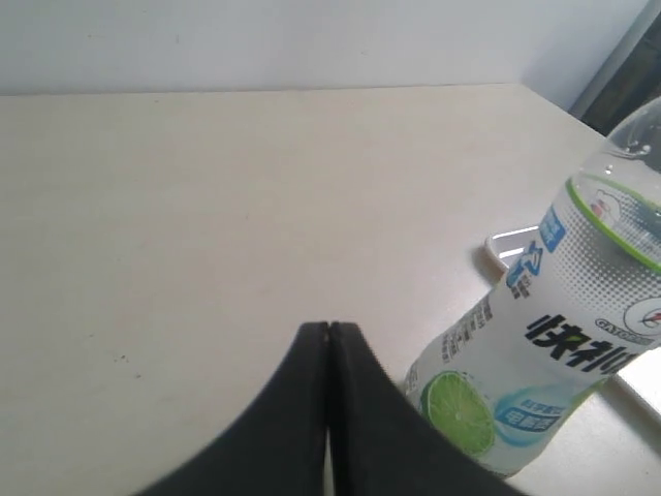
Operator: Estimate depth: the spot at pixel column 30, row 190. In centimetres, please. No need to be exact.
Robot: I'd say 29cm.
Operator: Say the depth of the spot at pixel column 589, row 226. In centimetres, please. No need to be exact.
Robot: Close to 18cm.
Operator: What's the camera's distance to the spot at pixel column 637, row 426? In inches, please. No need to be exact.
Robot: About 13in from the camera.
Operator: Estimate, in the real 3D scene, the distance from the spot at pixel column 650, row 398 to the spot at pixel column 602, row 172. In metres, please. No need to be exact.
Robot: roughly 0.25m
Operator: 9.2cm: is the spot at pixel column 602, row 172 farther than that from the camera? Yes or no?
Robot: Yes
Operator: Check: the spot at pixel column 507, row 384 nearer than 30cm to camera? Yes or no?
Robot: Yes
